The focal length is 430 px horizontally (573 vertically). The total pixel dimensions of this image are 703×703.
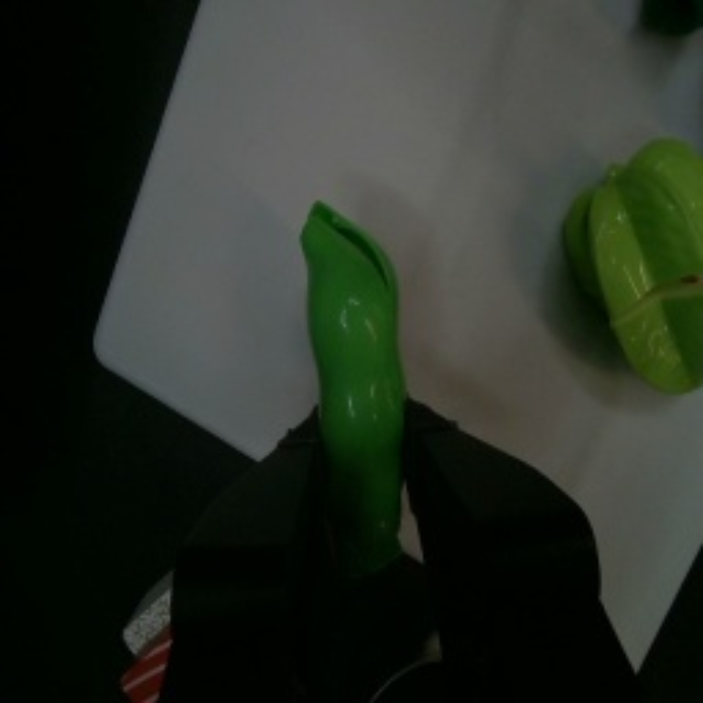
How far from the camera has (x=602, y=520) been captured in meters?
0.18

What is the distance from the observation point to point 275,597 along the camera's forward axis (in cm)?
7.0

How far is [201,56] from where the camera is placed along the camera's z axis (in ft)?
0.50

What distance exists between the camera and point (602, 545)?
18.5 cm

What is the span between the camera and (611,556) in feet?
0.61

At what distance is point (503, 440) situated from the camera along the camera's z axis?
0.17 meters

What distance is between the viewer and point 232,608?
0.07m

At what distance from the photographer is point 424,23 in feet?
0.50
